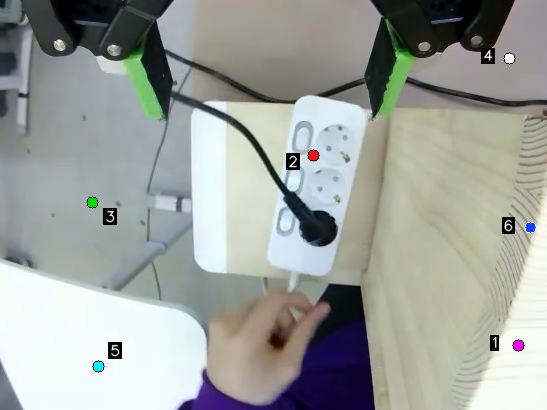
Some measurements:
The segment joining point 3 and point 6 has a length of 66.7 inches.
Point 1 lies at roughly 3.6 inches from the camera.
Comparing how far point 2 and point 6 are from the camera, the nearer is point 6.
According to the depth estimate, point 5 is 24.2 inches from the camera.
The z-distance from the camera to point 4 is 13.9 inches.
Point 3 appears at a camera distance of 59.8 inches.
